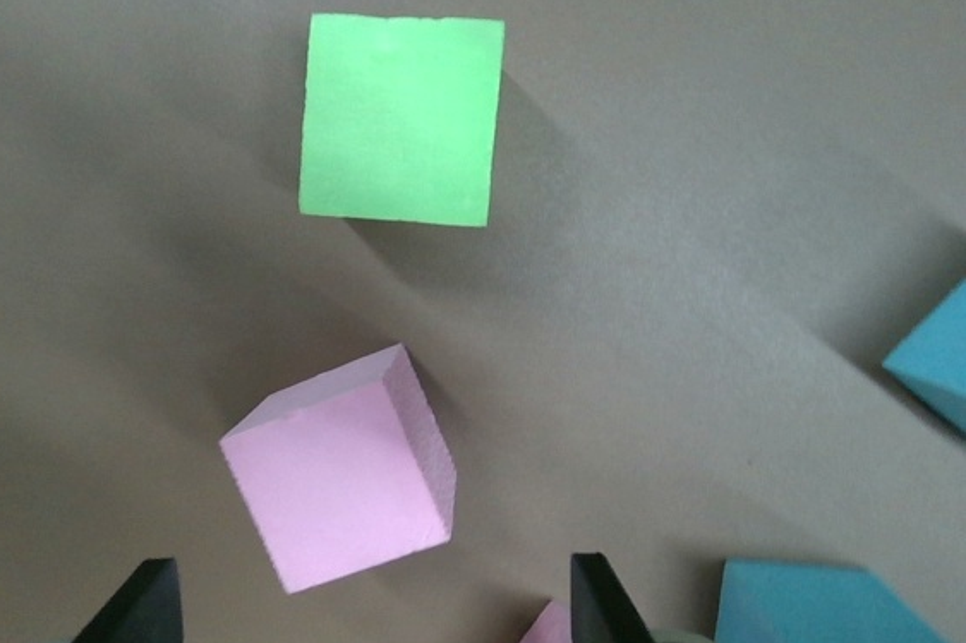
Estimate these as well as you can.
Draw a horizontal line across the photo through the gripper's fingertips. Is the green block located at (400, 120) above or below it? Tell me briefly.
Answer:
The green block located at (400, 120) appears above the gripper's fingertips in the photo.
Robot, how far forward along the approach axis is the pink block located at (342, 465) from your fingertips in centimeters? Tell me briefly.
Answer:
Around 5.3 centimeters forward.
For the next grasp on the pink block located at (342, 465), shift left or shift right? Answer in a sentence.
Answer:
I'd say left.
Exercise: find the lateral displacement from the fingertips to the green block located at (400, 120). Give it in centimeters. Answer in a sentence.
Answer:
It comes to 0.5 centimeters to the right.
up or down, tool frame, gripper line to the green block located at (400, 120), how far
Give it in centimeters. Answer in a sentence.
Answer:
Shift 11.5 centimeters up to line up.
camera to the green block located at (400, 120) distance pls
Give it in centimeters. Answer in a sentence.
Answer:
I'd say 19.8 centimeters.
